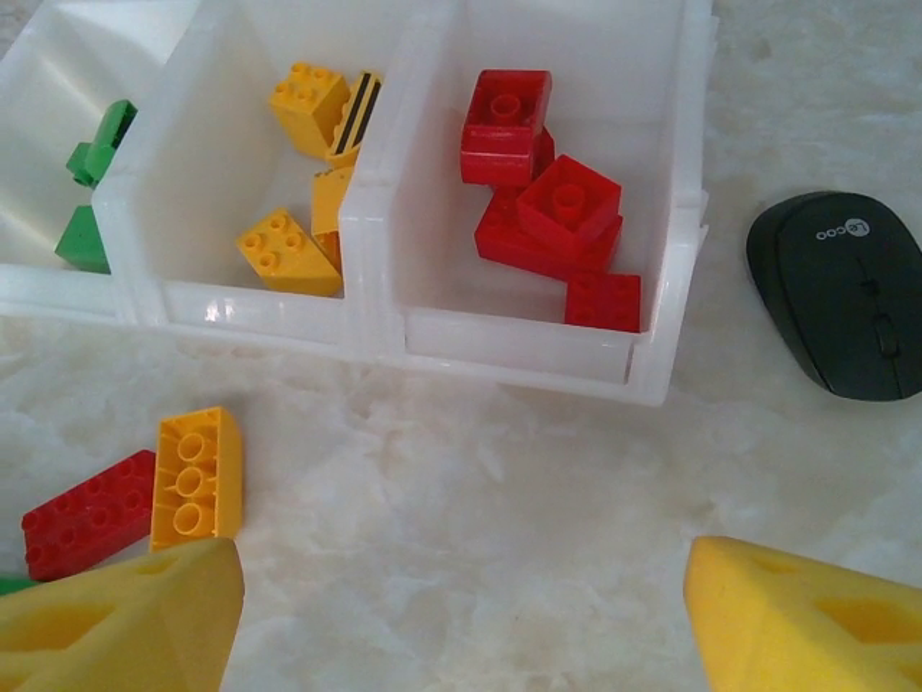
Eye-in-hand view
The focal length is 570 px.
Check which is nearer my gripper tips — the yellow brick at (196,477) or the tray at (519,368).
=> The tray.
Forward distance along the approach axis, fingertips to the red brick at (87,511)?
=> 12.8 cm.
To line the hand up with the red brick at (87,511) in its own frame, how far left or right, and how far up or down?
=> 16.8 cm to the left, 10.2 cm down.
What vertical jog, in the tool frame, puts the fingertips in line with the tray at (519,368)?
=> 3.2 cm down.
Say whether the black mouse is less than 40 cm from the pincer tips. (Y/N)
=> Y.
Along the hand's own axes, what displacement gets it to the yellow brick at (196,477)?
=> 12.0 cm to the left, 9.0 cm down, 13.7 cm forward.
